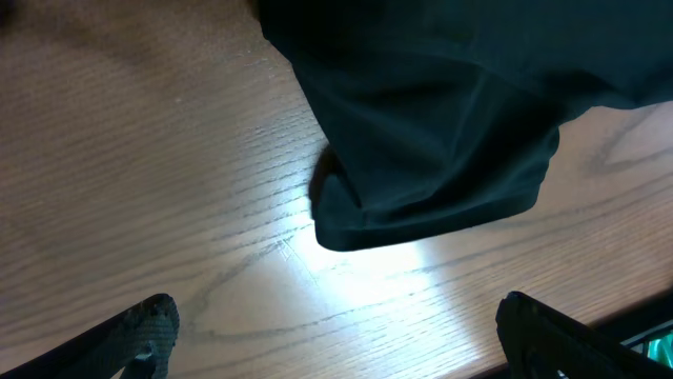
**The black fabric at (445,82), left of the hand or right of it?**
Right.

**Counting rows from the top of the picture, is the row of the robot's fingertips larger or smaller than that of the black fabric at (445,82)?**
Larger.

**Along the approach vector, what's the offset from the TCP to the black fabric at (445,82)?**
0.119 meters.

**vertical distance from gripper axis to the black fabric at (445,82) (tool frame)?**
Up 0.043 meters.

